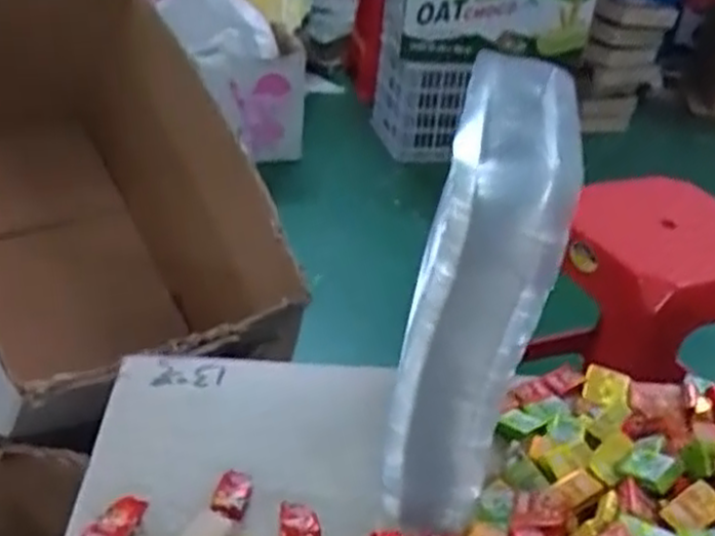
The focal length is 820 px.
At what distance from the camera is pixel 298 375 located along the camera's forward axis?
497 mm

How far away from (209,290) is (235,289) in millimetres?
42

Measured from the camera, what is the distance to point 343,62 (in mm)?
2758

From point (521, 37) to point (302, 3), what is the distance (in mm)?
614

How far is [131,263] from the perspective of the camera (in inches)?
51.11

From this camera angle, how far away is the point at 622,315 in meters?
0.986

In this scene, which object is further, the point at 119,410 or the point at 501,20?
the point at 501,20

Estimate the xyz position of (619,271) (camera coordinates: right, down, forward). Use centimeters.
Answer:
(33.5, 0.5, 104.5)

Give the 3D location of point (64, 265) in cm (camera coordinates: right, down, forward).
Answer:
(-44.9, -0.4, 125.3)

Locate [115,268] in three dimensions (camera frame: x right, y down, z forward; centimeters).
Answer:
(-38.2, 0.1, 128.9)

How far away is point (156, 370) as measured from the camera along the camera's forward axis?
0.492 metres

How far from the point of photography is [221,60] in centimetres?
207.5

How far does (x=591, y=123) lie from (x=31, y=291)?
171.2 centimetres

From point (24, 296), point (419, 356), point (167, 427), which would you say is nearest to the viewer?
point (419, 356)

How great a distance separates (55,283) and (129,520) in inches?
37.17

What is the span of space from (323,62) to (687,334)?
6.453ft

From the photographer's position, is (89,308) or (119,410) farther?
(89,308)

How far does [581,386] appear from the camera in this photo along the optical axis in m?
0.508

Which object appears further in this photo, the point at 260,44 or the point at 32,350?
the point at 260,44

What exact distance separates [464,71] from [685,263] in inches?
49.44

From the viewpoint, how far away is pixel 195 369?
496mm

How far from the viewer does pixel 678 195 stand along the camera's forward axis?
1.078 m

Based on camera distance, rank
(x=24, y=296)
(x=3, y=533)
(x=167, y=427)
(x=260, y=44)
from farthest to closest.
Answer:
(x=260, y=44), (x=24, y=296), (x=3, y=533), (x=167, y=427)
